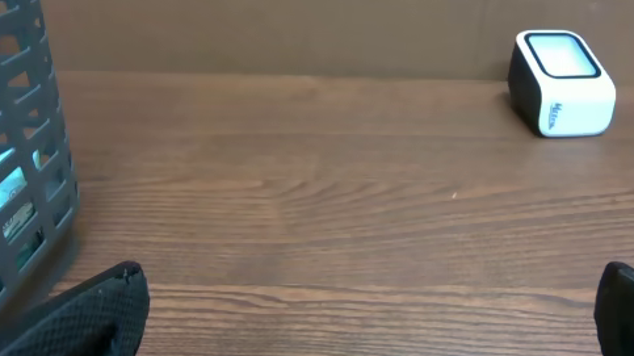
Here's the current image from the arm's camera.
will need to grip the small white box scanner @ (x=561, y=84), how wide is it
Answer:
about 4.6 inches
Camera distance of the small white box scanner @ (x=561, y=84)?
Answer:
about 18.5 inches
